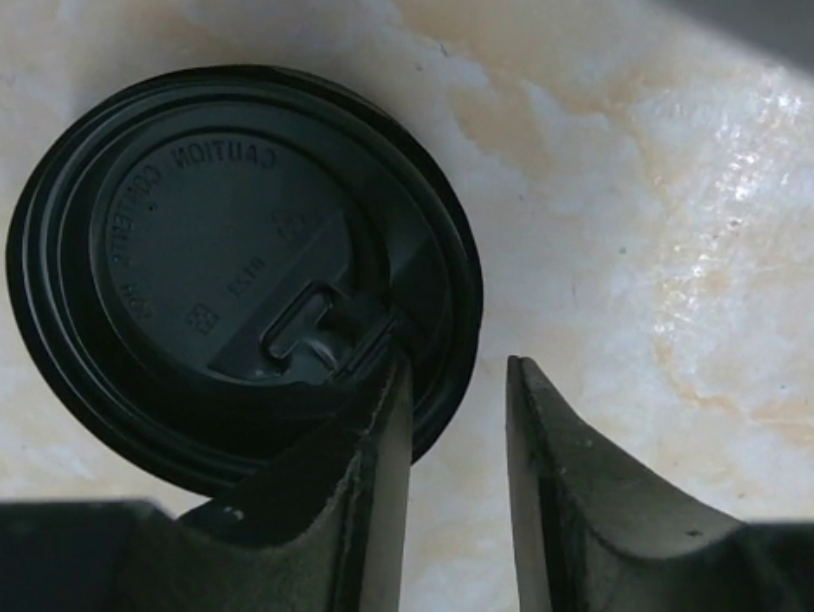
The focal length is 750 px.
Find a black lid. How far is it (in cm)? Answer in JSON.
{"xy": [243, 250], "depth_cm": 15.4}
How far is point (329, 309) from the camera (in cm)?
15.7
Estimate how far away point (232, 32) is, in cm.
15.6
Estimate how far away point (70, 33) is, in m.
0.156
